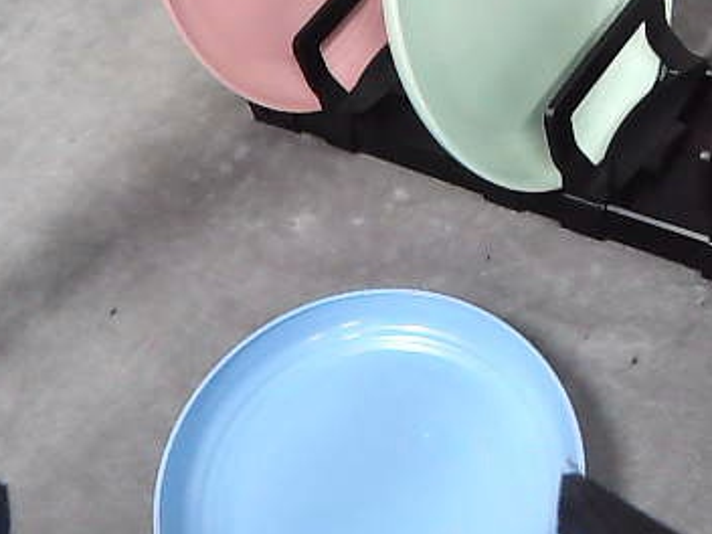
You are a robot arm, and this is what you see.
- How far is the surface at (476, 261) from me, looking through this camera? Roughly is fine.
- Approx. 50 centimeters
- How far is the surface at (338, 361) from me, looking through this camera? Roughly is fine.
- Approx. 47 centimeters
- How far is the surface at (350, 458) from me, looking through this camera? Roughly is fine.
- Approx. 44 centimeters
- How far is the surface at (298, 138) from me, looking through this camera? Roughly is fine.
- Approx. 60 centimeters
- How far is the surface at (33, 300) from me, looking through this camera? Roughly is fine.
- Approx. 58 centimeters
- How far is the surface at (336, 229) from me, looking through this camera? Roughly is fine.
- Approx. 54 centimeters
